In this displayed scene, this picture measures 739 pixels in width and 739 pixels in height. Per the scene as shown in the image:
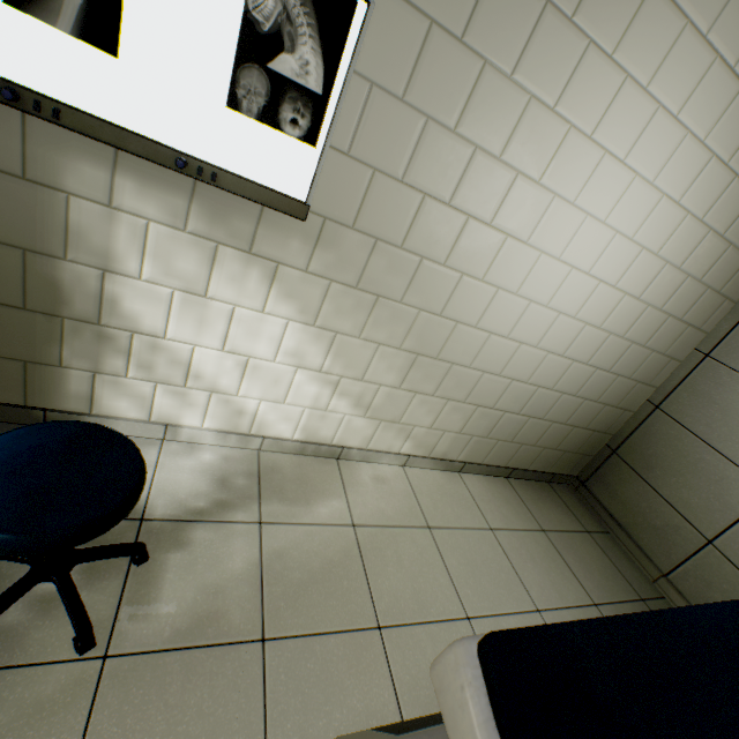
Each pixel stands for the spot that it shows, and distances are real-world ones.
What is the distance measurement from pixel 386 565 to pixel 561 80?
2.31 meters

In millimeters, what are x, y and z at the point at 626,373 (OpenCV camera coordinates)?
(1873, 29, 2693)

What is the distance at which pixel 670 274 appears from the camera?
2260 mm

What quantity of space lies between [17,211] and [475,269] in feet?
6.14

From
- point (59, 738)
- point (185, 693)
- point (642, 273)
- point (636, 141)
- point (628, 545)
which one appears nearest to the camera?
point (59, 738)

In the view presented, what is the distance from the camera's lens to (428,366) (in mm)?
2172

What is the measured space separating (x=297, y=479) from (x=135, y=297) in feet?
4.01

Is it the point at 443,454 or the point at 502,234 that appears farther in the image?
the point at 443,454

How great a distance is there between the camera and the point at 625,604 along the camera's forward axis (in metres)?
2.35

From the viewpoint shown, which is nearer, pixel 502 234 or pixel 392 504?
pixel 502 234

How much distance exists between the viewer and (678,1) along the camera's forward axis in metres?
1.46

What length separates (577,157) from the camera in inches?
67.1

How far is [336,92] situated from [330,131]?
0.37ft

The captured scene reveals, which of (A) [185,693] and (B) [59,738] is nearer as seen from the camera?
(B) [59,738]

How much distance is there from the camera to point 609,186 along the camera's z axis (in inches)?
71.9

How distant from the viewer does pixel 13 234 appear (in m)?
1.33

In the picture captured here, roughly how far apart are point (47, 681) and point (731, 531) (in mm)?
3489

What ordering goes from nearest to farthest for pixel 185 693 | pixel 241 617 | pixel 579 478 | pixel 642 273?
pixel 185 693 → pixel 241 617 → pixel 642 273 → pixel 579 478

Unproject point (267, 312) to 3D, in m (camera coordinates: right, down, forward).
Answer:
(-0.48, -0.27, 1.73)

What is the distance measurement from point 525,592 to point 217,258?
7.78 feet

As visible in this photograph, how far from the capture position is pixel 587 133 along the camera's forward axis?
1654 millimetres

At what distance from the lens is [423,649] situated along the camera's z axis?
1.60 meters

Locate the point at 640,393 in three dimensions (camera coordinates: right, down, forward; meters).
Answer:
(2.11, 0.18, 2.88)
